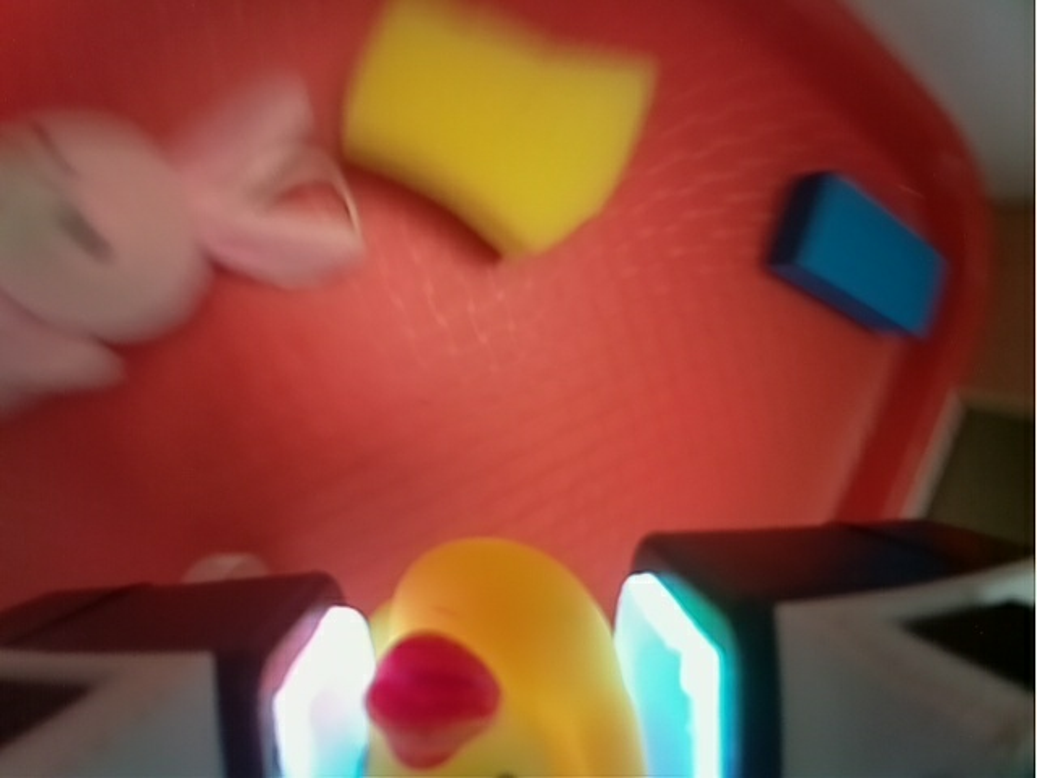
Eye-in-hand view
From the image, the width of the blue block at (844,250) is estimated at 3.2 cm.
The camera sees the blue block at (844,250) at a depth of 14.7 cm.
